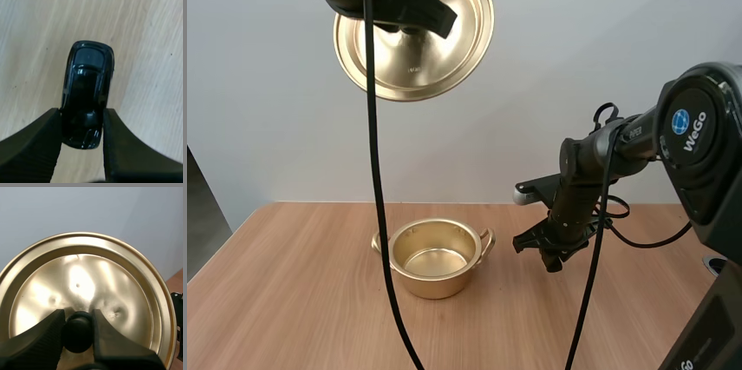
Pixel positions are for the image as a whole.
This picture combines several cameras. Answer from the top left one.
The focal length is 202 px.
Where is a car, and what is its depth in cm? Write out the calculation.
Location: (87, 91)
Endpoints: (74, 147), (95, 41)
Size in the image = sqrt((95 - 74)**2 + (147 - 41)**2) = 108 px
Physical size ~ 6.6 cm
Depth = focal length * physical size / size in the image = 202 * 6.6 / 108 = 12.3 cm
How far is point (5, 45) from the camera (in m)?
0.161
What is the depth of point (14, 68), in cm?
16.2
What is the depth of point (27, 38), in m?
0.162
